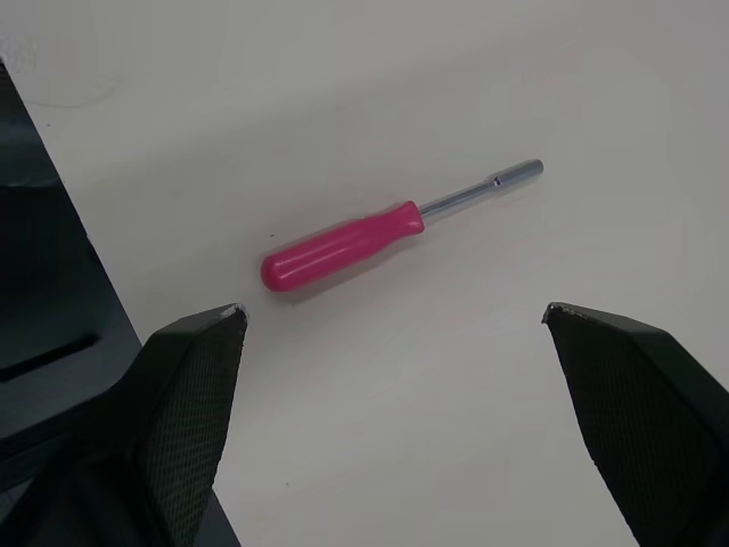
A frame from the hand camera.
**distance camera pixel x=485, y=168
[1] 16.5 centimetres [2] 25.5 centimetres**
2

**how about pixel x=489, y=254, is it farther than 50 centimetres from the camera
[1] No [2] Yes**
1

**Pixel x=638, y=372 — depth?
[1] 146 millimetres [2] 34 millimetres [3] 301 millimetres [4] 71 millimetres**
4

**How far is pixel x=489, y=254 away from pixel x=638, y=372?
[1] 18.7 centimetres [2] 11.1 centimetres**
1

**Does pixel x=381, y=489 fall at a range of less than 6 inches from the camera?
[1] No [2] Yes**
1

